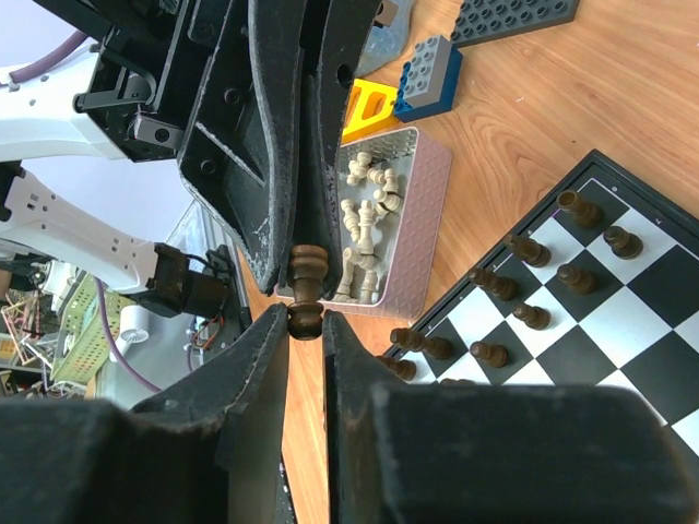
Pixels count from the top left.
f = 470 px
Operator: Could you estimate how far point <599, 286> is from the camera, in centimetres? A rough figure will do. Number only.
Robot: 30
Operator: How far is point <545, 251> to point <626, 373>, in centimetres? A rough figure will do. Number only.
Robot: 9
Operator: I'm trying to tell which is farther from the camera, point <626, 373> or point <448, 183>.
Robot: point <448, 183>
Operator: Point <353, 161> or point <324, 83>: which one is farther away from the camera?
Robot: point <353, 161>
Operator: Has point <545, 251> got more than 20 cm of space between it and the camera? (yes/no)
Robot: Yes
Operator: Need depth of point <649, 379> from the camera. (in centimetres) A rough figure will do. Number only.
Robot: 27
